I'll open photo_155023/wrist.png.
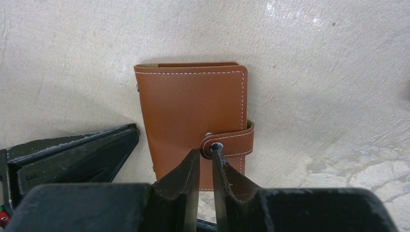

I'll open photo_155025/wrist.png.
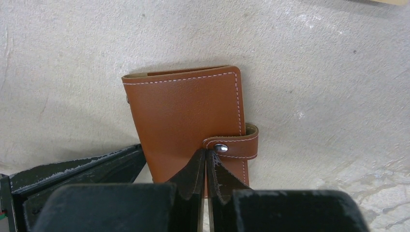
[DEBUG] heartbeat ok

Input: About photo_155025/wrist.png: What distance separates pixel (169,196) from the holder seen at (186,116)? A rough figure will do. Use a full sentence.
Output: Pixel (169,196) and the holder seen at (186,116) sit about 0.11 m from each other.
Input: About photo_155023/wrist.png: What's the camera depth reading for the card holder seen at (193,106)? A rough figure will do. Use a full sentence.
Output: The range from the camera to the card holder seen at (193,106) is 0.15 m.
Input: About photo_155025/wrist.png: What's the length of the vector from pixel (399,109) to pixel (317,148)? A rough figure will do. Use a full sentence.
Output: The distance of pixel (399,109) from pixel (317,148) is about 0.06 m.
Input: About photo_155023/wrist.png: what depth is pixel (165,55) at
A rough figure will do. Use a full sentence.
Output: The distance from the camera to pixel (165,55) is 0.15 m.
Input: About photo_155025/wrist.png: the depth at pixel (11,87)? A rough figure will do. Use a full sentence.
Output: Looking through the camera, pixel (11,87) is about 0.16 m away.
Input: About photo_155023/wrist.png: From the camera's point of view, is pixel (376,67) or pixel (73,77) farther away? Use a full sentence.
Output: From the camera's viewpoint, the farther of pixel (73,77) and pixel (376,67) is pixel (73,77).
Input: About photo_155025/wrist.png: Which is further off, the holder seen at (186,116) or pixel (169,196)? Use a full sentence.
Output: Of the holder seen at (186,116) and pixel (169,196), the one sitting further away is the holder seen at (186,116).
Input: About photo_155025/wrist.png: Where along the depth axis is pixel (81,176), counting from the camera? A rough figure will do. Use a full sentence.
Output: Seen from the camera, pixel (81,176) lies at a depth of 0.14 m.
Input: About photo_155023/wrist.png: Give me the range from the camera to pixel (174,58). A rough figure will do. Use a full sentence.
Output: The camera is separated from pixel (174,58) by 0.15 m.
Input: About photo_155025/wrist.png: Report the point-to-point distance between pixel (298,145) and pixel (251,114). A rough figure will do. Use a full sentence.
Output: A straight line from pixel (298,145) to pixel (251,114) would be 0.04 m long.
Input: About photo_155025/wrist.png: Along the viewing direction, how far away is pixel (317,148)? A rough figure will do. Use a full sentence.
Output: By my estimate, pixel (317,148) is 0.16 m from the camera.
